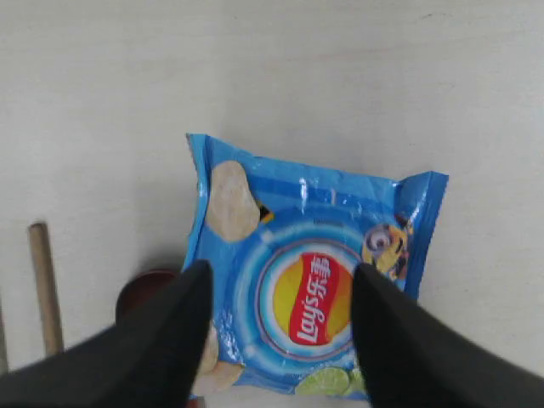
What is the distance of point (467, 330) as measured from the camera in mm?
255

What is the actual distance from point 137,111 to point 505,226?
0.723 ft

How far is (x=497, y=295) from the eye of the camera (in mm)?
257

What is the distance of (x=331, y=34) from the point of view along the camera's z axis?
22.0cm

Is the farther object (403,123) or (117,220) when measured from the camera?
(403,123)

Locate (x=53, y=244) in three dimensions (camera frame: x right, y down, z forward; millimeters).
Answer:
(-103, 27, 201)

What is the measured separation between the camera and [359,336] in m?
0.12

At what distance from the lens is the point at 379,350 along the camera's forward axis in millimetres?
100

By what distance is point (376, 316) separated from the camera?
0.10 m

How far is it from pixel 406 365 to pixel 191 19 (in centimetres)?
17.9

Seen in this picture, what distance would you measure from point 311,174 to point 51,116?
12.3cm

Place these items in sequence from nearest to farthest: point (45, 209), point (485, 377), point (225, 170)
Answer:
point (485, 377) < point (225, 170) < point (45, 209)

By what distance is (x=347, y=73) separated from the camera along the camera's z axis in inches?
8.83

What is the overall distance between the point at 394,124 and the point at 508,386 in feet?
0.61

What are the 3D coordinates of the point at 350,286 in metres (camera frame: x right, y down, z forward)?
(0.036, 0.045, 0.191)

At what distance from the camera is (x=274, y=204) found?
182mm

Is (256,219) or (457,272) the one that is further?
(457,272)

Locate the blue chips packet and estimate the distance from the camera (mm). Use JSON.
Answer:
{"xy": [314, 280], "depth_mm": 186}
